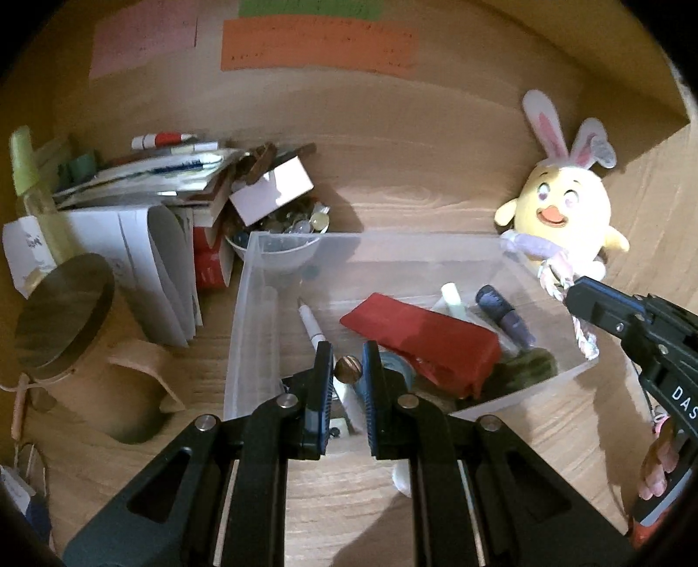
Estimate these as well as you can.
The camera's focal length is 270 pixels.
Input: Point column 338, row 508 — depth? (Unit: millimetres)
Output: It's 126 millimetres away.
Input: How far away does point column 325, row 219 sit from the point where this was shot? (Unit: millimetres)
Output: Close to 266 millimetres.
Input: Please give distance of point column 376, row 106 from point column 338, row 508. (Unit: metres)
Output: They're about 0.364 metres apart.
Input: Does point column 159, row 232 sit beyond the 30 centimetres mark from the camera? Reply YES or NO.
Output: NO
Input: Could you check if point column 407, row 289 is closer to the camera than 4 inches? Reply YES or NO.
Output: NO
